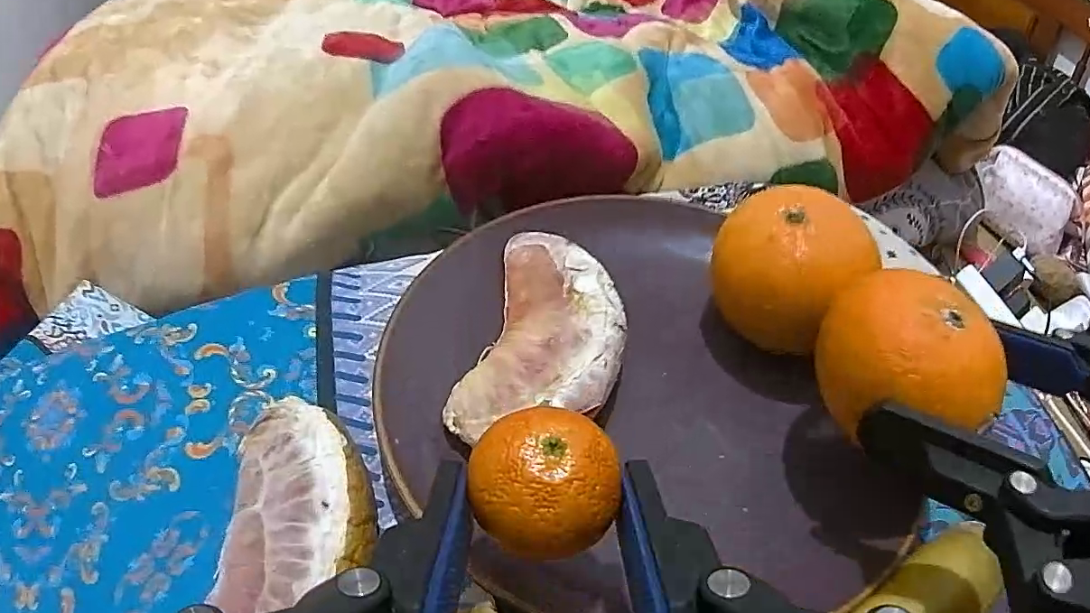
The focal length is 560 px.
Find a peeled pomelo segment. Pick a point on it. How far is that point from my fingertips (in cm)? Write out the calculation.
Where the fingertips would meet: pixel (546, 481), depth ≈ 13.1 cm
Peeled pomelo segment: pixel (557, 352), depth ≈ 17.1 cm
Ahead = object depth - fingertip depth = 17.1 - 13.1 = 4.0 cm
Right of the fingertips ≈ 0.3 cm
Down from the fingertips ≈ -3.0 cm
Total distance = sqrt(ahead^2 + right^2 + down^2) = sqrt(4.0^2 + 0.3^2 + (-3.0)^2) = 5.0 cm
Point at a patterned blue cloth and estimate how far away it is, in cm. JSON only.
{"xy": [91, 498], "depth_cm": 14.3}
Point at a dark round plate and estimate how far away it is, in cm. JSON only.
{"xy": [733, 430], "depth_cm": 18.0}
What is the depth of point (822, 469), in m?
0.166
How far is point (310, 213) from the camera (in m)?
0.347
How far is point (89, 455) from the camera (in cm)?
15.4
